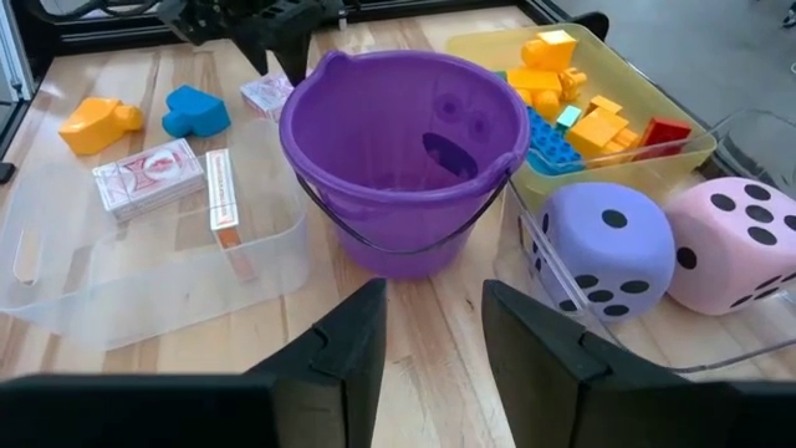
### Compute the distance along the gripper's forward axis from the finger tips to the red-and-white card pack at (144, 181).
approximately 284 millimeters

### Is the red-and-white card pack at (144, 181) located at the right of the gripper, in this picture? Answer yes or no.
no

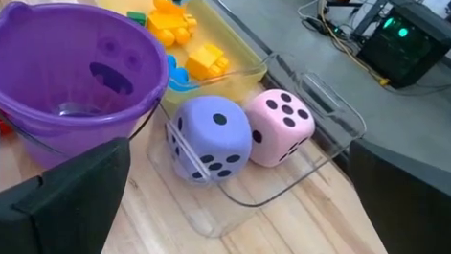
### Compute the distance along the gripper's forward axis from the finger tips to the purple die at (210, 120).
approximately 228 millimeters

### Is the pink die at (281, 119) located at the right of the gripper, in this picture? Answer yes or no.
yes

